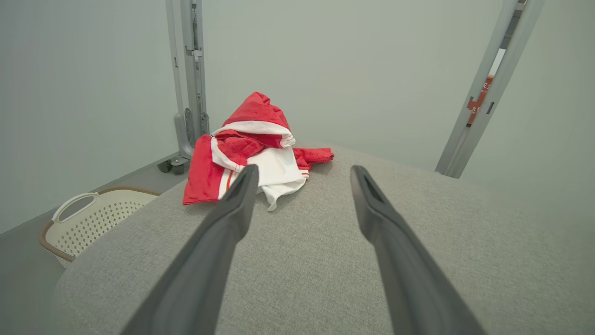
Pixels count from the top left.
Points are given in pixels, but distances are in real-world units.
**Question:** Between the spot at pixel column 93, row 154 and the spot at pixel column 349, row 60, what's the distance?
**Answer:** Measured point to point, the spot at pixel column 93, row 154 and the spot at pixel column 349, row 60 are 86.8cm apart.

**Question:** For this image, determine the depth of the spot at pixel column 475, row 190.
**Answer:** The spot at pixel column 475, row 190 is at a depth of 42.0cm.

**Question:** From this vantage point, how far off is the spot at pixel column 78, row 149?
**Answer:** The distance from the camera to the spot at pixel column 78, row 149 comes out to 64.6cm.

